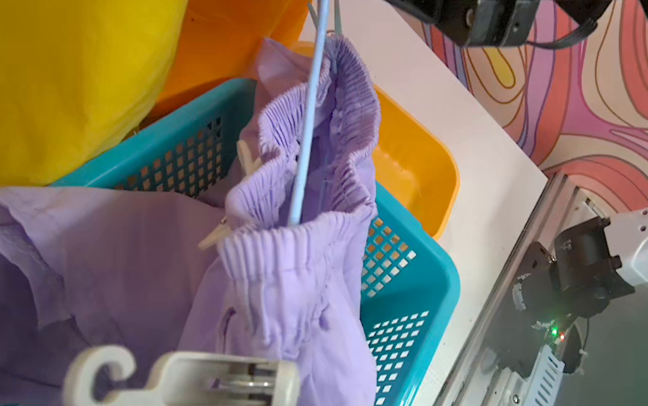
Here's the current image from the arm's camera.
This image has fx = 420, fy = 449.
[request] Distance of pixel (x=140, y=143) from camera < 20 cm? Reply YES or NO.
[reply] NO
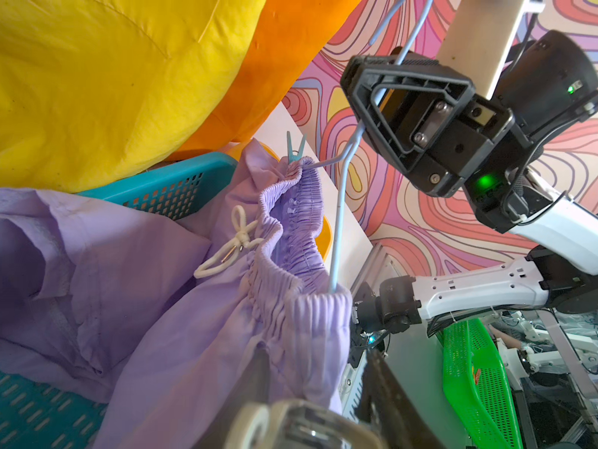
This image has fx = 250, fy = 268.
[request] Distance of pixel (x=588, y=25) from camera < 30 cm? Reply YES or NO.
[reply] NO
